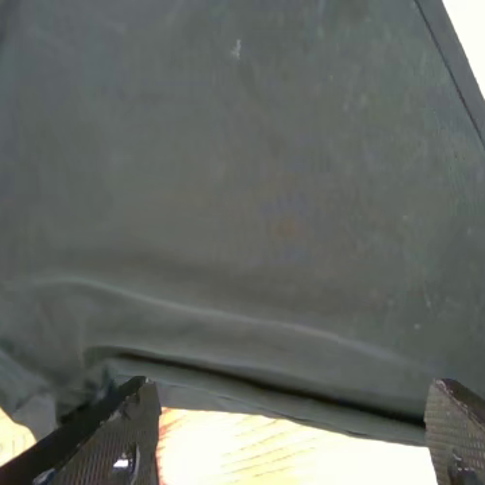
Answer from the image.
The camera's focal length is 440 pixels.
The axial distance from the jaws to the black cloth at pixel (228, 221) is 198 millimeters.
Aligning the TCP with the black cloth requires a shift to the left.
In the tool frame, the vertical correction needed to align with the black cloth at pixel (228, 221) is 38 millimeters down.
